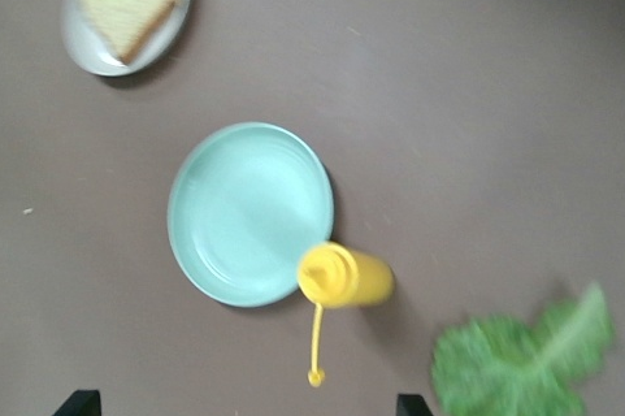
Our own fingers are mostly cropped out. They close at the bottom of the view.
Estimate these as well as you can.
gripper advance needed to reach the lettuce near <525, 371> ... 24.7 centimeters
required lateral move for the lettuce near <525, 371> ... right
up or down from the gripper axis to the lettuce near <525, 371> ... down
